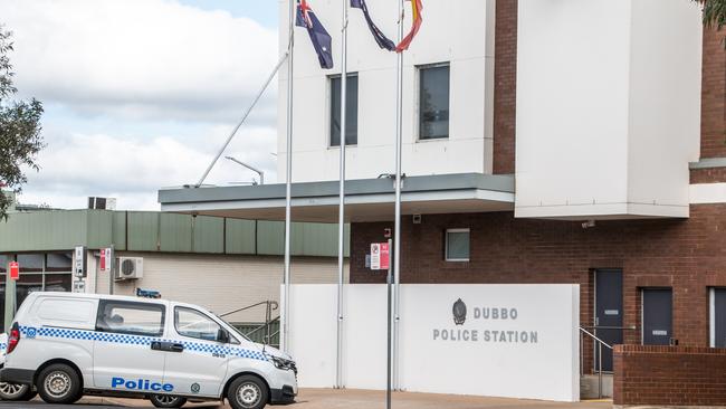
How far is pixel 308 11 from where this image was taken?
27812mm

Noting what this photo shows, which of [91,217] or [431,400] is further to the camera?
[91,217]

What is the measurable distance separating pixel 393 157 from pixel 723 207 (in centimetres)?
665

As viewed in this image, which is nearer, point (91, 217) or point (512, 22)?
point (512, 22)

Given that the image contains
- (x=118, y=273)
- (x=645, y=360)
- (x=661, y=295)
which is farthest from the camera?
(x=118, y=273)

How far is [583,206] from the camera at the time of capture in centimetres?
2572

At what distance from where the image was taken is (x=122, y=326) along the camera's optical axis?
22688 millimetres

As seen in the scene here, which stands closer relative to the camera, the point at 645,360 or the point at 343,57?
the point at 645,360

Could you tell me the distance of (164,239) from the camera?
3953 centimetres

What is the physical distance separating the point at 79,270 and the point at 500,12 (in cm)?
982

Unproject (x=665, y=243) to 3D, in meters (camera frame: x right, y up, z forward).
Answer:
(5.54, -0.71, 26.33)

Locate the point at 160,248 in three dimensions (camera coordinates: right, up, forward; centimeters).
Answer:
(-557, -121, 3944)

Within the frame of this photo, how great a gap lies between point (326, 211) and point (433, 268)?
100 inches

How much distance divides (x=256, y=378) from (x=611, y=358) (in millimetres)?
7615

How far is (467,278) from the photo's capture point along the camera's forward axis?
96.3 ft

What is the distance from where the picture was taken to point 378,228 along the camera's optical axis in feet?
104

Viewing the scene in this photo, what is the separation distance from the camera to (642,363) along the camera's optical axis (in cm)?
2239

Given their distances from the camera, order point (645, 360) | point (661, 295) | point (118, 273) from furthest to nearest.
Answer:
point (118, 273) → point (661, 295) → point (645, 360)

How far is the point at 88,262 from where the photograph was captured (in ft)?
126

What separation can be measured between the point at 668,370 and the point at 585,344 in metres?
4.92

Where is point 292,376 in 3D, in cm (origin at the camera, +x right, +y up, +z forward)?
(-115, -278, 2328)

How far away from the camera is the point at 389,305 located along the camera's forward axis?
21.8 metres

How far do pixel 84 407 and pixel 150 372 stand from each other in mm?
1138
